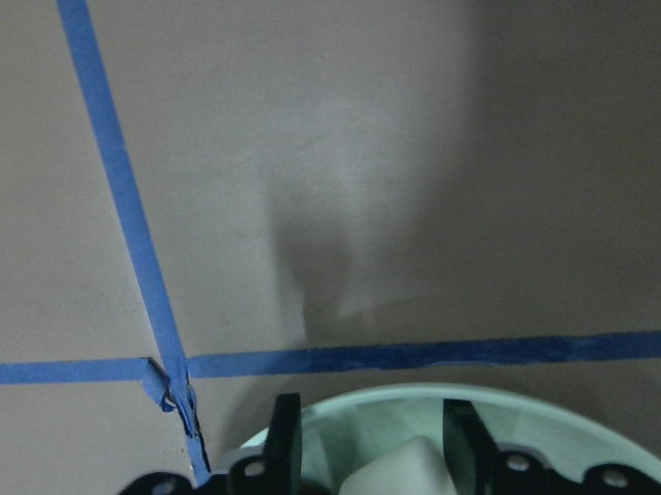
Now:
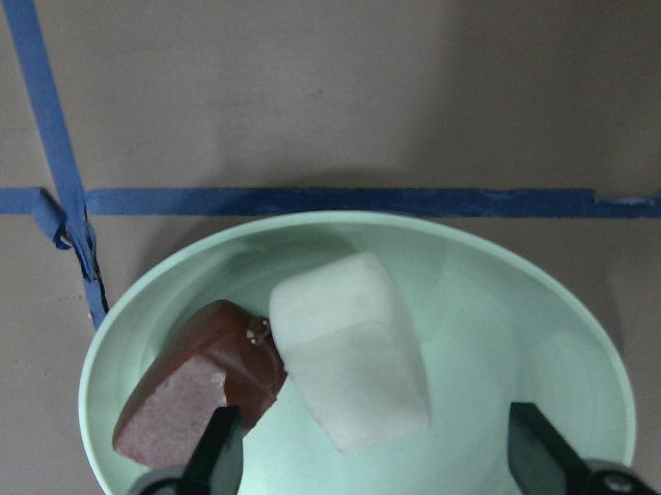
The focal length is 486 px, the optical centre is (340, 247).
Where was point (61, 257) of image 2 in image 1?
[166, 417]
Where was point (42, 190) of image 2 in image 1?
[149, 359]
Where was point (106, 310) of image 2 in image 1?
[206, 463]
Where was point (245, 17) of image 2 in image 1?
[325, 207]
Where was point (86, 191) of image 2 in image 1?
[188, 358]
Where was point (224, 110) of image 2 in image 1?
[310, 283]
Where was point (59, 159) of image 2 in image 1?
[164, 332]
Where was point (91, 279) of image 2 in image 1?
[193, 435]
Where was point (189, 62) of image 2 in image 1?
[277, 247]
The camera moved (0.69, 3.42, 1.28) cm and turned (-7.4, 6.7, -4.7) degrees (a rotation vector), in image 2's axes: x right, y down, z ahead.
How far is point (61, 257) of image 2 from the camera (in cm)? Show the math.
In image 1: (166, 417)
Lens distortion: small
Without the rotation = (166, 417) rotated by (7.4, -6.7, 4.7) degrees = (95, 339)
Disparity in y = 339 − 257 = 82 px
Pixels from centre = 339 − 247 = 92 px
Depth = (focal length × move down − pixels from centre × move ahead) ÷ disparity = (486 × 3.42 − 92 × 1.28) ÷ 82 = (1662.12 − 117.76) ÷ 82 = 1544.36 ÷ 82 = 18.8 cm
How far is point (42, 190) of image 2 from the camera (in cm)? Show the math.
In image 1: (149, 359)
Lens distortion: small
Without the rotation = (149, 359) rotated by (7.4, -6.7, 4.7) degrees = (78, 280)
Disparity in y = 280 − 190 = 90 px
Pixels from centre = 280 − 247 = 33 px
Depth = (focal length × move down − pixels from centre × move ahead) ÷ disparity = (486 × 3.42 − 33 × 1.28) ÷ 90 = (1662.12 − 42.24) ÷ 90 = 1619.88 ÷ 90 = 18.0 cm
